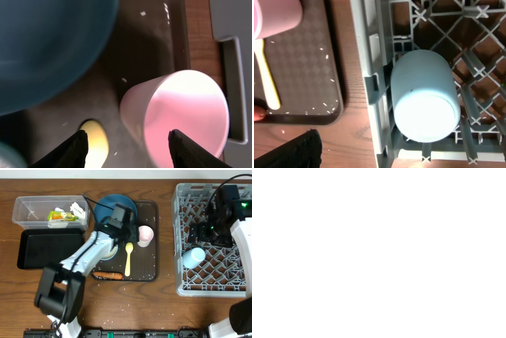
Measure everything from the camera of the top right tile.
Input: In the left-right direction, how far is the light blue cup at pixel (423, 98) from the fingers?
Output: Just about 1.2cm to the right.
Input: How much more forward travel do the fingers need to be level with the light blue cup at pixel (423, 98)?
Output: Around 5.7cm forward.
